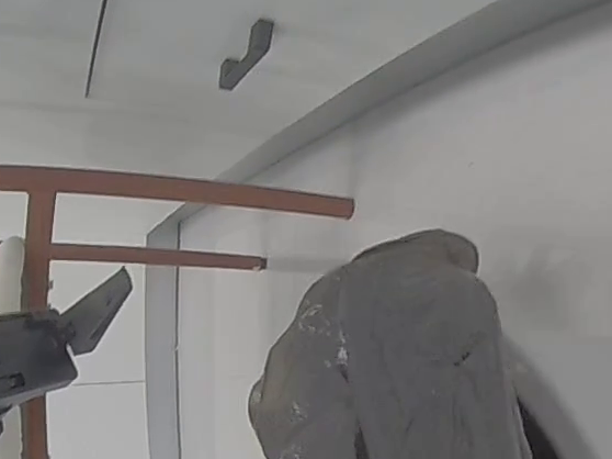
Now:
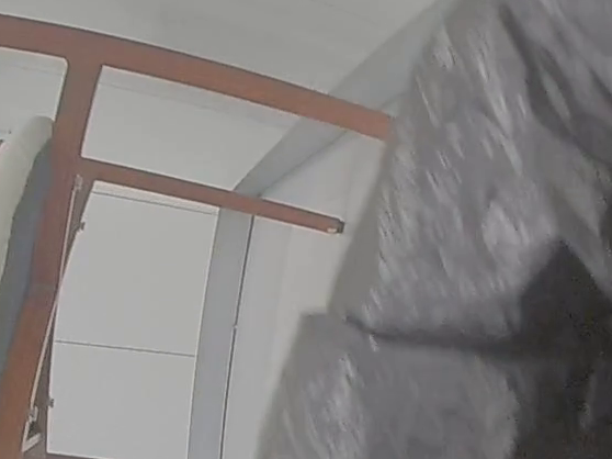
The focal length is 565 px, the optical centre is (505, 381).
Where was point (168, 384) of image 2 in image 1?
[122, 412]
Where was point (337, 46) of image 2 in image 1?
[240, 137]
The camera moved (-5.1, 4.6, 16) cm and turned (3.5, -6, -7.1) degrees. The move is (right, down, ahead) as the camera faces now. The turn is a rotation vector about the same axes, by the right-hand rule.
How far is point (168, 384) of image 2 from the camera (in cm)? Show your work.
In image 1: (122, 412)
Lens distortion: too large to triangulate
Depth ≈ 143.4 cm
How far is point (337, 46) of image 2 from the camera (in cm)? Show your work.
In image 1: (240, 137)
Lens distortion: too large to triangulate
Depth ≈ 51.1 cm
